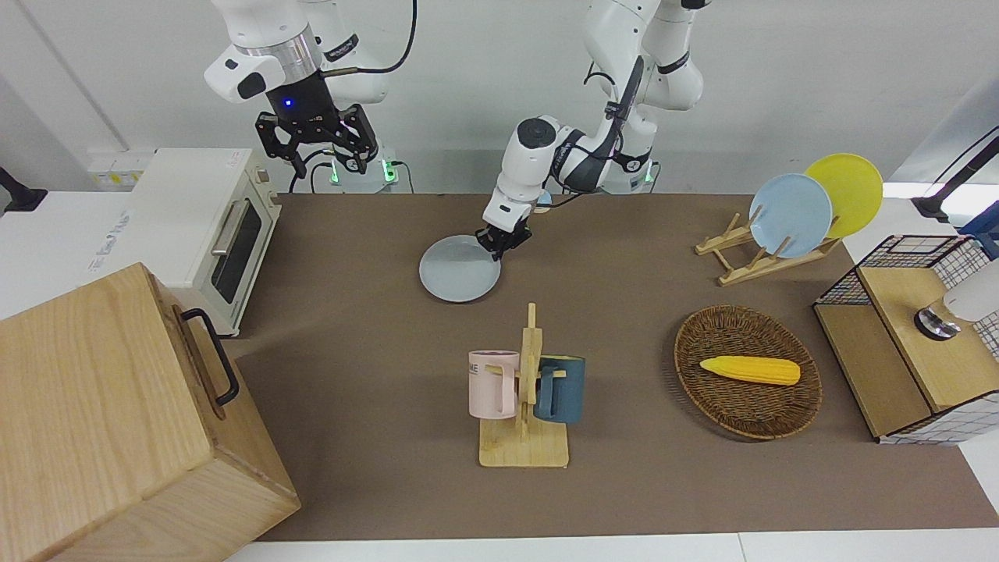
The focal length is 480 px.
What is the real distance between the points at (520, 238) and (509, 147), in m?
0.259
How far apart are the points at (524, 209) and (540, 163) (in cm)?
10.7
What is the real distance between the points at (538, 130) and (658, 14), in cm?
43.7
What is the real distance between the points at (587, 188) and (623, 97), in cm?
17.2
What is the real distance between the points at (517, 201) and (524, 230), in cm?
15.4
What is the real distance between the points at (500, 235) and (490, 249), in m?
0.055
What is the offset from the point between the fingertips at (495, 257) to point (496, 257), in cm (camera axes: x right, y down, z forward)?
0.4, 0.1, -1.9
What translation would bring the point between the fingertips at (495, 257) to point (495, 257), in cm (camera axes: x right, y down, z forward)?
0.2, -0.1, -2.3
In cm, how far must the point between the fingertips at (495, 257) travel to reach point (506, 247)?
5.5
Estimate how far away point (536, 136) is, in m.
0.823
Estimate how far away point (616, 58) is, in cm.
83.4
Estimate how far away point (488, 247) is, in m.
1.049
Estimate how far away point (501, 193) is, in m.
0.915
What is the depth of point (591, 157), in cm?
87.8
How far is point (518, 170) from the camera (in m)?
0.851
